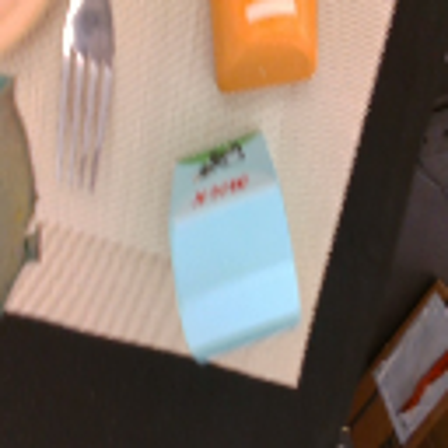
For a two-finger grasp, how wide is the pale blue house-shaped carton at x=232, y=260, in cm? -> 5.4 centimeters
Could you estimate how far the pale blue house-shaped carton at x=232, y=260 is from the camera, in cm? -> 19.7 centimeters
